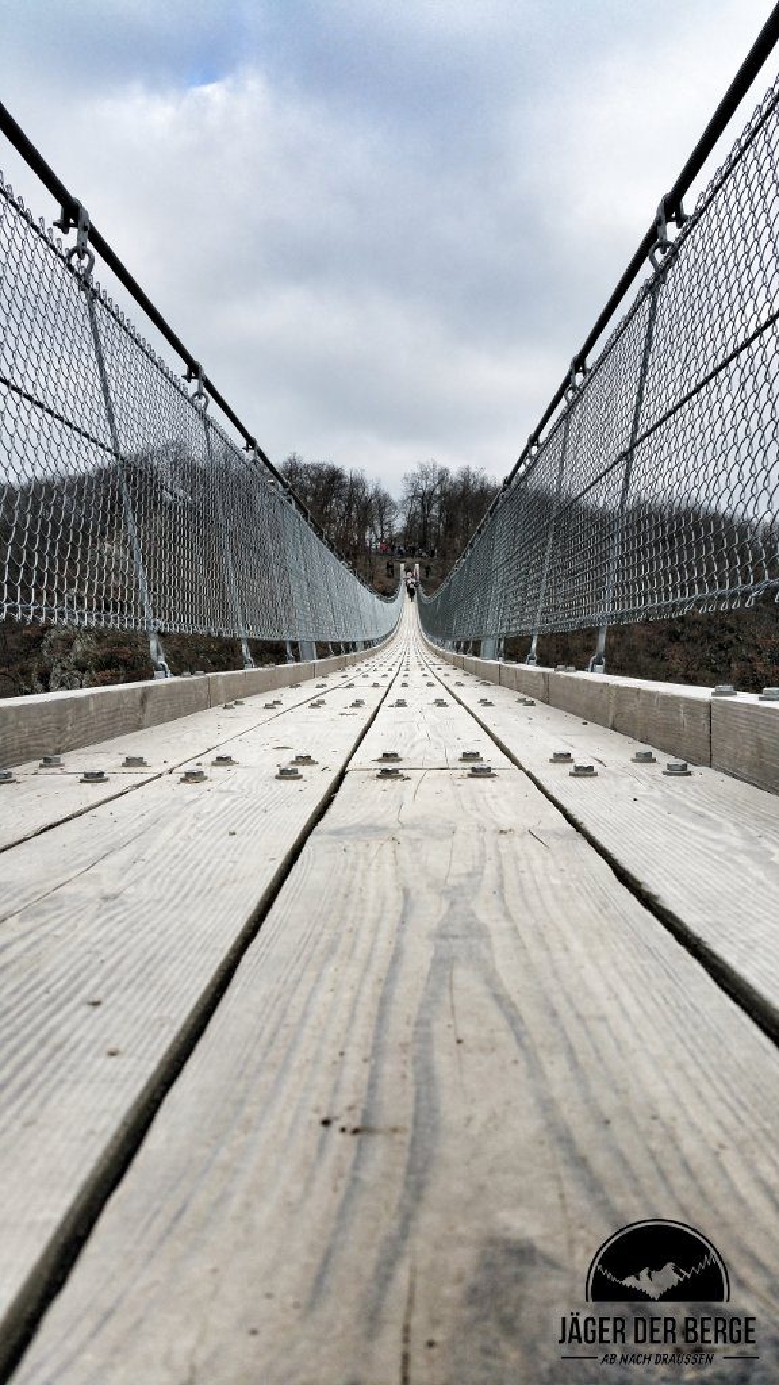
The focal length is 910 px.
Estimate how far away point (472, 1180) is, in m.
0.581
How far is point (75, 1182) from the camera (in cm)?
57.4
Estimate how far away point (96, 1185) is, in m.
0.574
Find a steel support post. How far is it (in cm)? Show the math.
Position in the image: (626, 488)
Edge pixels: (597, 672), (660, 273)
Apparent size = √((660 - 597)² + (672 - 273)²) = 404 px
Real size ≈ 105.0 cm
Distance from the camera = focal length · real size / apparent size = 910 · 105.0 / 404 = 236.5 cm
